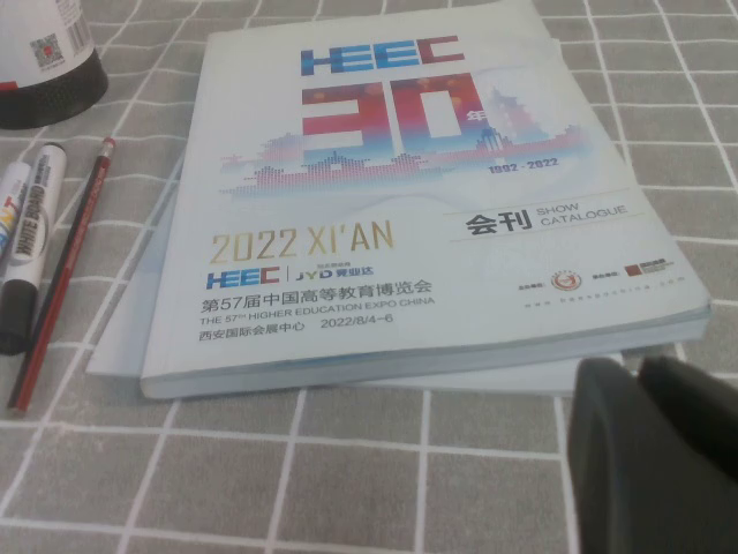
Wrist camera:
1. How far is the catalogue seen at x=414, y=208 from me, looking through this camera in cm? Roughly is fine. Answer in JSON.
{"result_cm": 32}
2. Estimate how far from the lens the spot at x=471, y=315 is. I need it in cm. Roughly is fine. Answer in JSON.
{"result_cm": 27}
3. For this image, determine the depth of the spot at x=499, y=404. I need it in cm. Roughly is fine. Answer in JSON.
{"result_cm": 26}
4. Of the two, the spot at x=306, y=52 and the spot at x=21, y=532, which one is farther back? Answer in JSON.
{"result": "spot at x=306, y=52"}
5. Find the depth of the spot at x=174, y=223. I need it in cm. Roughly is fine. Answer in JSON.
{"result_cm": 32}
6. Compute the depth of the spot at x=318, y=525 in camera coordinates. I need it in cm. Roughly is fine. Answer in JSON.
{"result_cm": 23}
